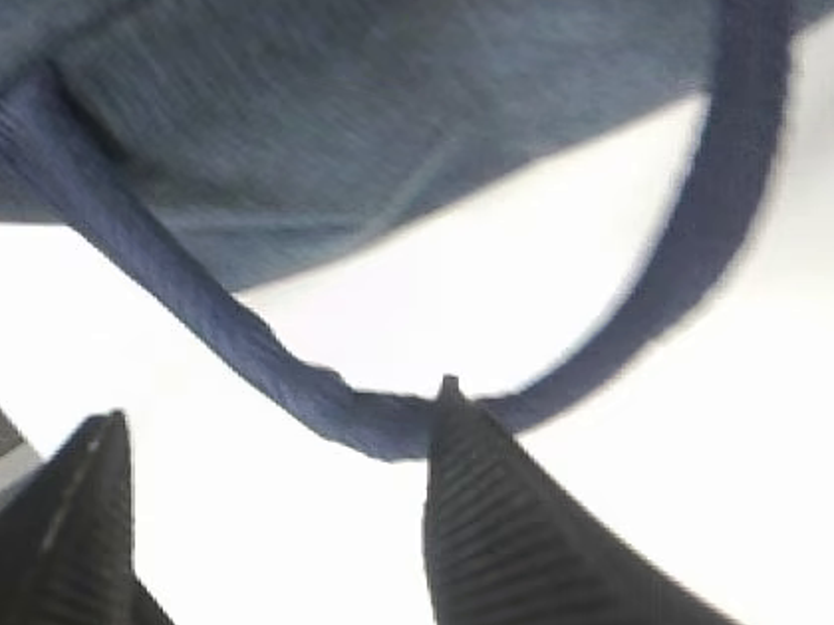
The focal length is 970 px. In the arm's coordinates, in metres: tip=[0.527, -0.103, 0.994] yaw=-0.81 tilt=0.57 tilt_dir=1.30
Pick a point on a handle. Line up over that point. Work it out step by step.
Handle: pixel (300, 387)
Going straight down, the gripper lands at: (375, 419)
Error right in the picture ≈ -0.011 m
Error up in the picture ≈ 0.006 m
Picture right, in the arm's axes = (cos(yaw), sin(yaw)) = (cos(-0.81), sin(-0.81)) = (0.689, -0.724)
Picture up, in the arm's axes = (-sin(yaw), cos(yaw)) = (0.724, 0.689)
Move = error right × picture right + error up × picture up = -0.011 × (0.689, -0.724) + 0.006 × (0.724, 0.689) = (-0.003, 0.012) m
New position = tip + move = (0.527, -0.103) + (-0.003, 0.012) = (0.524, -0.091) m
Distance to move = √((-0.003)² + 0.012²) = 0.012 m
Lined up already (within 0.02 m)? 0.012 < 0.02, so yes
